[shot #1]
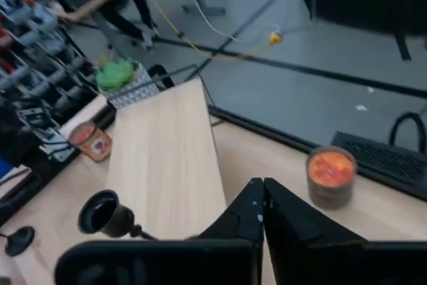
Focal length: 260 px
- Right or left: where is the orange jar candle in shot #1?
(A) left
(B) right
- B
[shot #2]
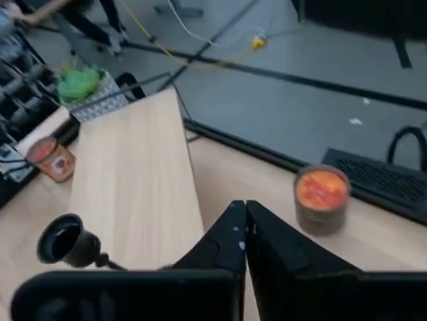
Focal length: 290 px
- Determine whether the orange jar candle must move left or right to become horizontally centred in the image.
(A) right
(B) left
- B
